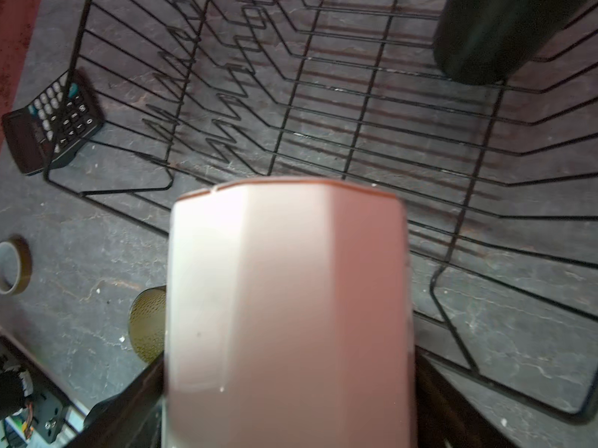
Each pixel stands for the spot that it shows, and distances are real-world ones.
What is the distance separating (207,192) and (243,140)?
26.5 cm

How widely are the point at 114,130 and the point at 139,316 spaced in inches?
11.03

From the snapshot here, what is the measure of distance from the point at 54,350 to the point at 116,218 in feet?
0.78

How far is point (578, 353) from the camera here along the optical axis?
232 mm

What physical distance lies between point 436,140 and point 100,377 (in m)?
0.53

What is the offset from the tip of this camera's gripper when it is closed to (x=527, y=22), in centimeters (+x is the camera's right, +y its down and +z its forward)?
(14.2, -16.1, 6.0)

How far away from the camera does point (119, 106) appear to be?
367mm

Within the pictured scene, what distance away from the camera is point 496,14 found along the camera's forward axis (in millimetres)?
159

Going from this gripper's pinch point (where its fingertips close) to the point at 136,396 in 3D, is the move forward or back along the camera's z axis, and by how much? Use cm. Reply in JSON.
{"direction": "back", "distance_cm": 2.4}

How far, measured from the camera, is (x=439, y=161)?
0.841ft

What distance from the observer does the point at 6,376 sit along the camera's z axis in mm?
369

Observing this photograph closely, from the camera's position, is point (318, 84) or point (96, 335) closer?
point (318, 84)

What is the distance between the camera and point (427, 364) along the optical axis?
0.08m

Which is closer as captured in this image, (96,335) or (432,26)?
(432,26)

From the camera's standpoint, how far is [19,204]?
422 millimetres

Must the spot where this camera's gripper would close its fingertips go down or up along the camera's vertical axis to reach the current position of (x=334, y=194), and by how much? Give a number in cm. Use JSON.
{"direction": "up", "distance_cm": 5.5}

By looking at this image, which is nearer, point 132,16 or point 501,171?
point 501,171

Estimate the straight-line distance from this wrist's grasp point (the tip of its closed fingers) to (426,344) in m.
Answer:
0.22

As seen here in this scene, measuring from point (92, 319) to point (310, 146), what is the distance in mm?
406

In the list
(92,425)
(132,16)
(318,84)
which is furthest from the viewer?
(132,16)

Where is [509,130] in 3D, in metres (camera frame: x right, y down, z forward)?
(0.193, -0.081, 0.243)

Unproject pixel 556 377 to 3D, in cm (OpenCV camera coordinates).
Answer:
(22.2, 12.4, 23.5)

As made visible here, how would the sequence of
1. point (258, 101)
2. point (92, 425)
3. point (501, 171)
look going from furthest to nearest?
point (258, 101) > point (501, 171) > point (92, 425)

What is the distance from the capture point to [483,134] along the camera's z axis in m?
0.25

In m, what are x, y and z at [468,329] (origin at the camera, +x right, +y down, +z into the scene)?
(0.158, 0.093, 0.250)

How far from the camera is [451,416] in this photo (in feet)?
0.21

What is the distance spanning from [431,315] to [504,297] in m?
0.06
